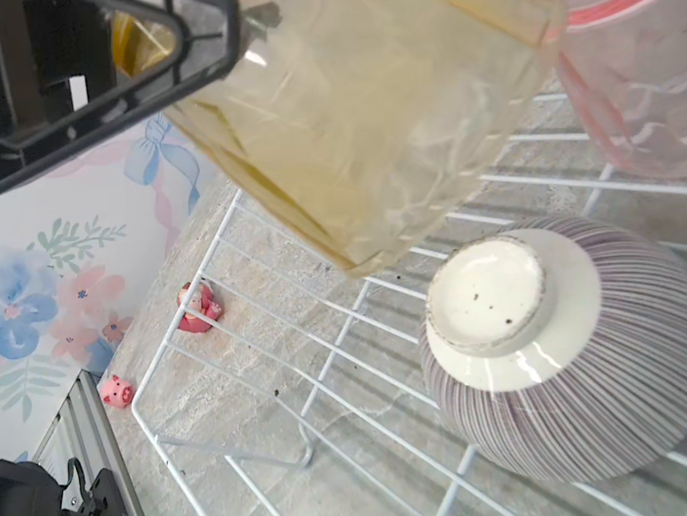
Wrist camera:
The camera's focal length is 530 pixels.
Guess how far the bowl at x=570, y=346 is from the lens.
Its depth is about 23.3 cm.

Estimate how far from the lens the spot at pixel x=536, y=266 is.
Roughly 23.8 cm.

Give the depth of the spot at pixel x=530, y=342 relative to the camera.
23.6 cm from the camera.

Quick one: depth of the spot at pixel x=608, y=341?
It's 23.2 cm away.

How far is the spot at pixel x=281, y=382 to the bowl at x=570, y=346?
The distance is about 24.3 cm.

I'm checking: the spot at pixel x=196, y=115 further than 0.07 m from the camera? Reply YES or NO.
YES

